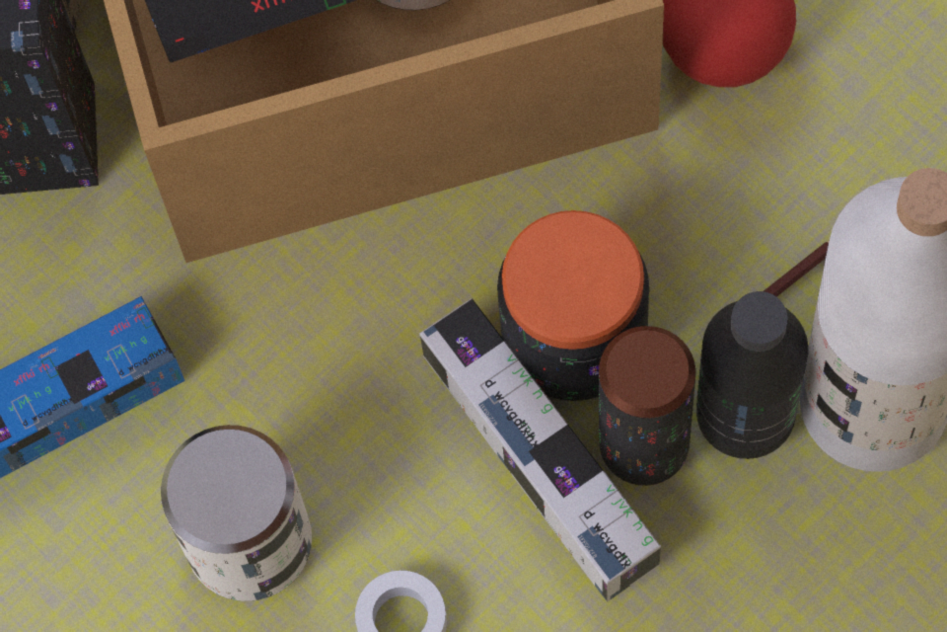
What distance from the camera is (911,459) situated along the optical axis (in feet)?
5.514

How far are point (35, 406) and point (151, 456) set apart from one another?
0.077m

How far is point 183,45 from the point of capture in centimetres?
162.5

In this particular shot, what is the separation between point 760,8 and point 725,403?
0.254 m

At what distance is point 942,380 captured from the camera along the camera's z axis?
1.553 metres

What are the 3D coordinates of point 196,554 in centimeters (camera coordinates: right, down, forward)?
(-15.3, 13.2, 159.6)

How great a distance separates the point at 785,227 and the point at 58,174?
442mm

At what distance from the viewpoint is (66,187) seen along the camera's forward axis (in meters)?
1.770

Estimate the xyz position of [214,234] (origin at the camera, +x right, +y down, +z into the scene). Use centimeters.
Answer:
(-15.5, -4.9, 172.5)

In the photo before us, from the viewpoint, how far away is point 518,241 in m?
1.640

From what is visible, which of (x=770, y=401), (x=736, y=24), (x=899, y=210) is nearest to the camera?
(x=899, y=210)

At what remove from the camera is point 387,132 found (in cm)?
166.2

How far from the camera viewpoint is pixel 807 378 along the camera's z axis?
164.8 cm

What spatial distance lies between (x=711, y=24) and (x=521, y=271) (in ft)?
0.666

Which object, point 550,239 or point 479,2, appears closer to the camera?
point 550,239

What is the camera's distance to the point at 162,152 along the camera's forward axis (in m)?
1.602

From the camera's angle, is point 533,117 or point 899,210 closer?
point 899,210
